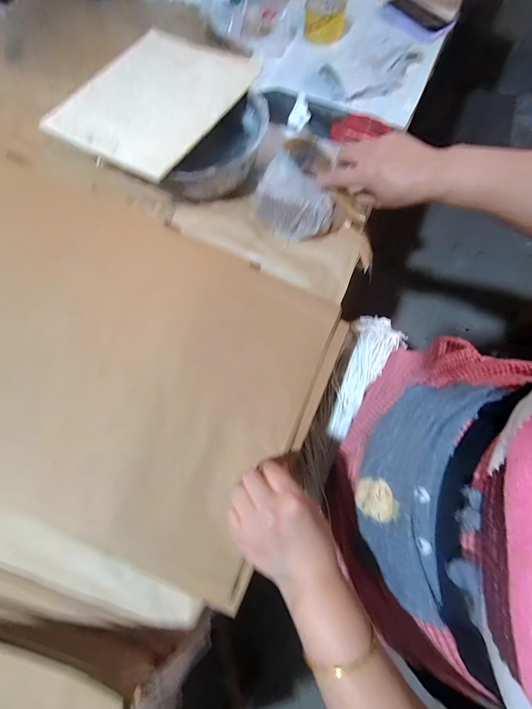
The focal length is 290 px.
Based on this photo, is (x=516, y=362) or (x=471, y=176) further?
(x=516, y=362)

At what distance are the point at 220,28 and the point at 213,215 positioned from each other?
0.518 meters

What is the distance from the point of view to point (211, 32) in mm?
658

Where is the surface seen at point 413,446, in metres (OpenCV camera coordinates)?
(0.152, 0.095, 0.298)

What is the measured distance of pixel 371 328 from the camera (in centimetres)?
50.4

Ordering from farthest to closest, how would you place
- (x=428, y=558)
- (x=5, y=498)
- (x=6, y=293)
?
(x=6, y=293)
(x=5, y=498)
(x=428, y=558)

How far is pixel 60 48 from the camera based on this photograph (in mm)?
710

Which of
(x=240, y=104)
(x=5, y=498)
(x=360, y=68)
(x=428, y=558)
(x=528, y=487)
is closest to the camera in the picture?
(x=528, y=487)

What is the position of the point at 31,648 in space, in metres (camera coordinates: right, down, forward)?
(-0.198, 0.248, 0.244)

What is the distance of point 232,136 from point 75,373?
1.401 ft

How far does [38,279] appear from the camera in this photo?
39.4cm

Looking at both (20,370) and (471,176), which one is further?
(20,370)

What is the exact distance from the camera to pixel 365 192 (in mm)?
374

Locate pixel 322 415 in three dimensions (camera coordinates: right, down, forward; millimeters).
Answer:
(93, 100, 472)

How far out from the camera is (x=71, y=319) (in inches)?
15.80

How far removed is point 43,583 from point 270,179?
564 millimetres

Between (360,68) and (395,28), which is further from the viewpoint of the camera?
(395,28)

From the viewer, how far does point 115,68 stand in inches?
18.65

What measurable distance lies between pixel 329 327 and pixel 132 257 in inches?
12.06

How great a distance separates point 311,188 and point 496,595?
1.484 ft

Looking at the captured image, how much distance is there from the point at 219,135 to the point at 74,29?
0.678 m

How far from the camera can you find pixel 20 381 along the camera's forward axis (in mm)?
356

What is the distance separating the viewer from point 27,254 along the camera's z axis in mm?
391
